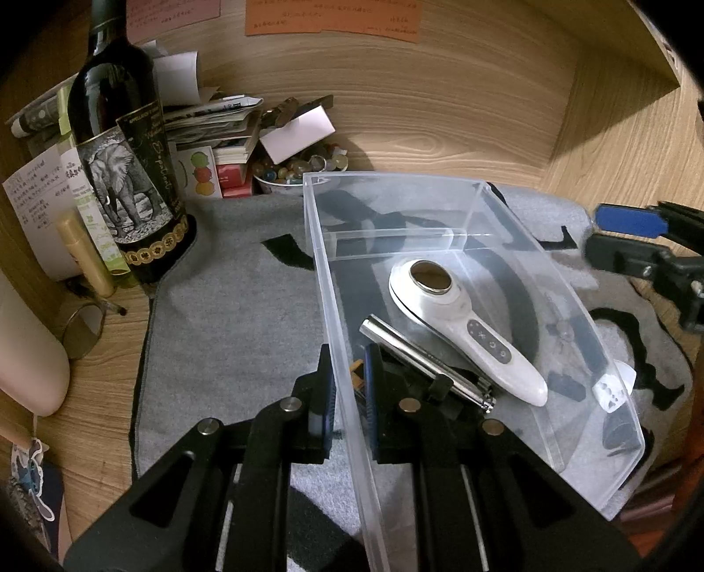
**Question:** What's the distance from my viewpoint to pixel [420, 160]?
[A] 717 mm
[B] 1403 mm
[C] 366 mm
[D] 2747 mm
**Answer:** [C] 366 mm

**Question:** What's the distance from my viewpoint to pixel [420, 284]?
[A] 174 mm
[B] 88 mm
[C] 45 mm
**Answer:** [A] 174 mm

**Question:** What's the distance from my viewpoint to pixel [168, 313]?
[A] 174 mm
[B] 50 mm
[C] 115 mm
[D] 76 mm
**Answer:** [A] 174 mm

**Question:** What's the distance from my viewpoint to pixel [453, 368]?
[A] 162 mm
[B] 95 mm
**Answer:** [A] 162 mm

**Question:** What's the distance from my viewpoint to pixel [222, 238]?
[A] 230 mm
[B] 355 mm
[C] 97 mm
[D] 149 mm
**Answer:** [A] 230 mm

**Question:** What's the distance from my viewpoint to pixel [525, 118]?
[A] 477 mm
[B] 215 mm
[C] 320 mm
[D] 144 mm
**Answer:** [C] 320 mm

